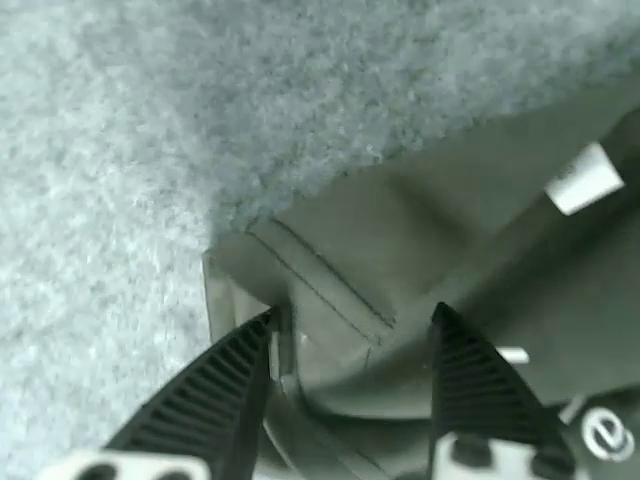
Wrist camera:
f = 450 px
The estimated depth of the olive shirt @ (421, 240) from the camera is 12.1 cm.
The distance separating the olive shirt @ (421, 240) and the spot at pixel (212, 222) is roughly 6.0 cm.
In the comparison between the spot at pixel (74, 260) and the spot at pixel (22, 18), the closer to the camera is the spot at pixel (22, 18).
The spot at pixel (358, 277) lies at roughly 12.3 cm from the camera.
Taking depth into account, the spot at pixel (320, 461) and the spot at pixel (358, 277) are 5.9 cm apart.
